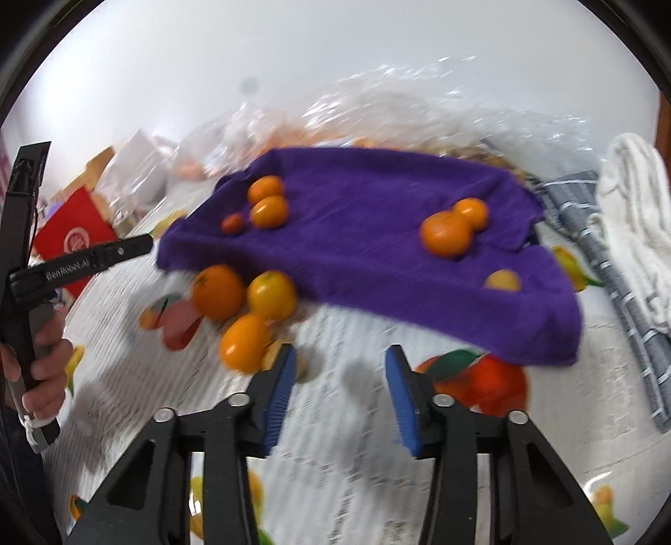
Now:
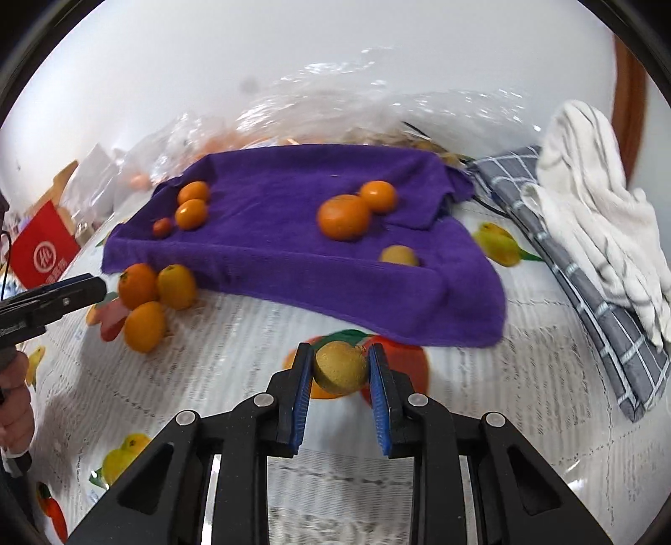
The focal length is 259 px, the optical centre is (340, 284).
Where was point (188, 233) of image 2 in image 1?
[267, 233]
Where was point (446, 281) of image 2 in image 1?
[549, 309]
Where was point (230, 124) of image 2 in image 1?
[292, 118]
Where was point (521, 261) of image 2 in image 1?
[586, 286]
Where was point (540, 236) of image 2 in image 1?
[604, 265]
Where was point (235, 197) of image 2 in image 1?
[313, 197]
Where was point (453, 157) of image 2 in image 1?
[521, 175]
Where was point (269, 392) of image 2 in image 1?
on the gripper
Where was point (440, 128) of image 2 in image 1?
[512, 146]
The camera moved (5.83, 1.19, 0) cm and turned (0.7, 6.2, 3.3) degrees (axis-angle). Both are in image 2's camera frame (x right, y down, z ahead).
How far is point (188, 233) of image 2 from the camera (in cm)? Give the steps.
Match in image 1: (267, 233)
Lens distortion: too large to triangulate
Depth ≈ 23.3 cm
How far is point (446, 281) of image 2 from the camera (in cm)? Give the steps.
Match in image 1: (549, 309)
Lens distortion: too large to triangulate
Depth ≈ 13.2 cm
